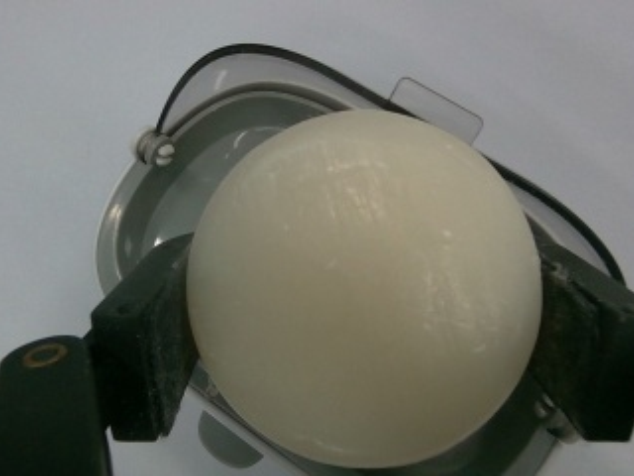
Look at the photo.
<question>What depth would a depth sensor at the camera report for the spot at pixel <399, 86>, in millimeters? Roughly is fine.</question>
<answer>156</answer>
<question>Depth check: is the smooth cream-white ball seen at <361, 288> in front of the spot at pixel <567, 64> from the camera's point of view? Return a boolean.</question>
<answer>True</answer>
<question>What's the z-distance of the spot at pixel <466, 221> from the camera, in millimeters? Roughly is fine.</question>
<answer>72</answer>
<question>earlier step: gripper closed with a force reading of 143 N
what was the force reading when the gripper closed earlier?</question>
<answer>the force reading was 143 N.</answer>
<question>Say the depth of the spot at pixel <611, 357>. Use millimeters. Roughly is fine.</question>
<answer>66</answer>
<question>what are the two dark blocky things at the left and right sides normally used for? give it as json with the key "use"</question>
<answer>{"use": "gripping and holding objects"}</answer>
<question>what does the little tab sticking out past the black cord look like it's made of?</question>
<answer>clear plastic</answer>
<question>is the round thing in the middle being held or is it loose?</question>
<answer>held between the jaws</answer>
